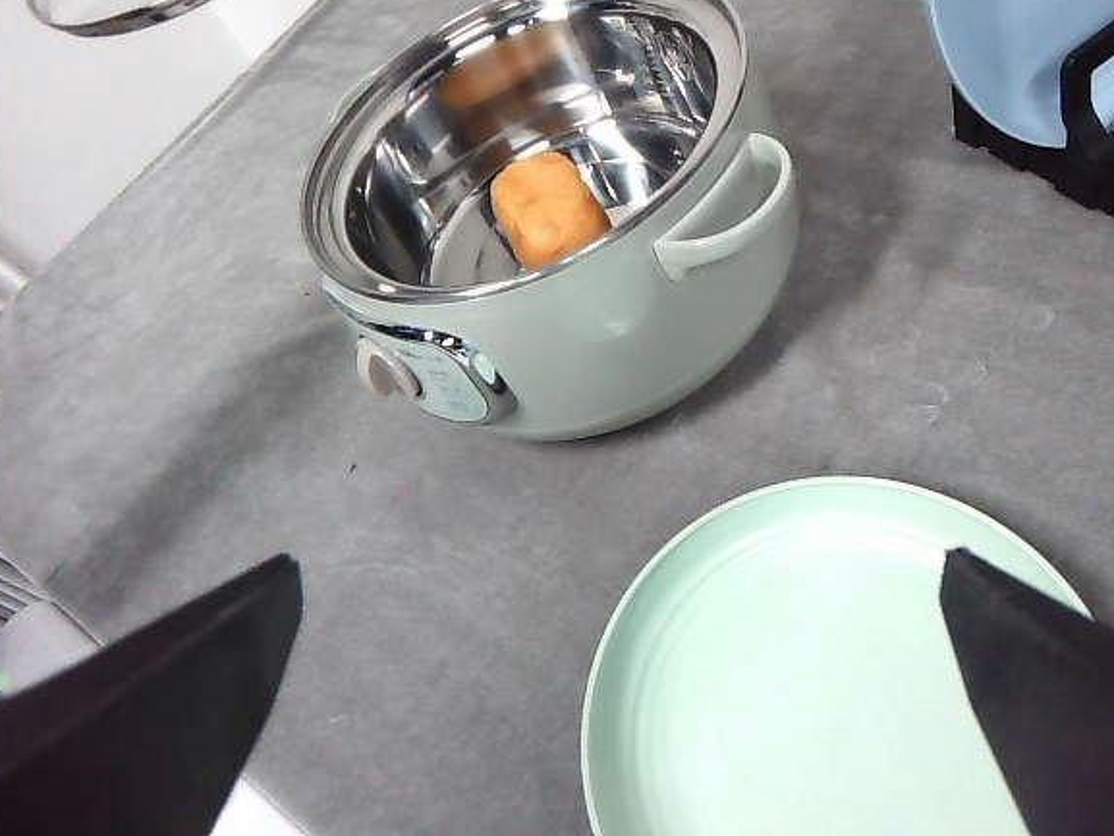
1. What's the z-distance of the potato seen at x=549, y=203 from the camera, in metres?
Along the camera's viewing axis, the potato seen at x=549, y=203 is 0.444 m out.
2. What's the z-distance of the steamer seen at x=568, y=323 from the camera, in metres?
Along the camera's viewing axis, the steamer seen at x=568, y=323 is 0.377 m out.
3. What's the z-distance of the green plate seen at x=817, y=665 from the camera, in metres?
Along the camera's viewing axis, the green plate seen at x=817, y=665 is 0.358 m out.
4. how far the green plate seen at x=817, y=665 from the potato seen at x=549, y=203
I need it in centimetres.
The estimated distance from the potato seen at x=549, y=203 to the green plate seen at x=817, y=665 is 25.1 cm.
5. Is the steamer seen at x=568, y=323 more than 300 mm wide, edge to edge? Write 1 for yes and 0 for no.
0
